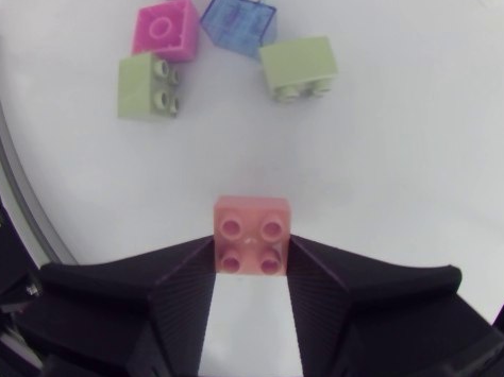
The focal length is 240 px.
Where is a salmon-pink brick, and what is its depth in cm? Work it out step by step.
Location: (254, 234)
Edge pixels: (214, 234), (289, 236)
Span in pixels = sqrt((289 - 214)^2 + (236 - 234)^2) = 75 px
Real span: about 3.0 cm
Depth = focal length * real span / span in pixels = 240 * 3.0 / 75 = 9.6 cm
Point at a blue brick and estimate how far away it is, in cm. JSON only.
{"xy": [240, 19], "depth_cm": 9.3}
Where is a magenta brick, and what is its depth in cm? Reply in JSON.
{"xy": [167, 28], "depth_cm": 10.8}
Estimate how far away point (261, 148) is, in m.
0.13
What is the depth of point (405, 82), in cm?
11.6
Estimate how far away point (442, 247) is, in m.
0.13
